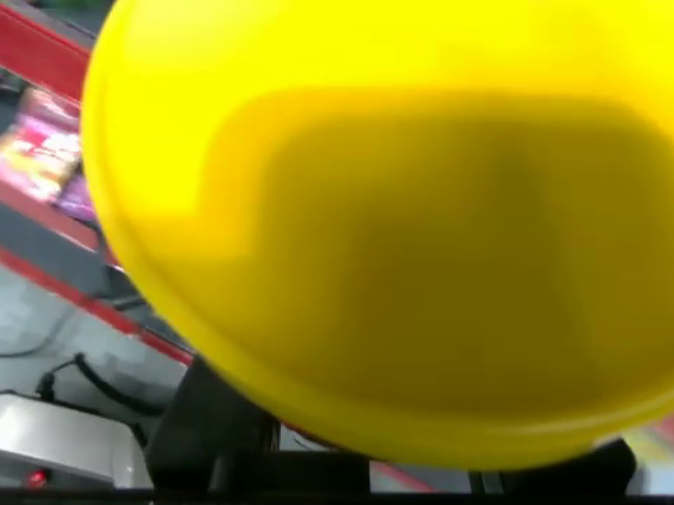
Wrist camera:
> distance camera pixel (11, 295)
102.7 cm
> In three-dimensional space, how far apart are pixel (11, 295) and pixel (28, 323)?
8.0 cm
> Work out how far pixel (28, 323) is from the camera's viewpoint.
101.6 cm
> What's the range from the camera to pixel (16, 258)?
101.7 cm
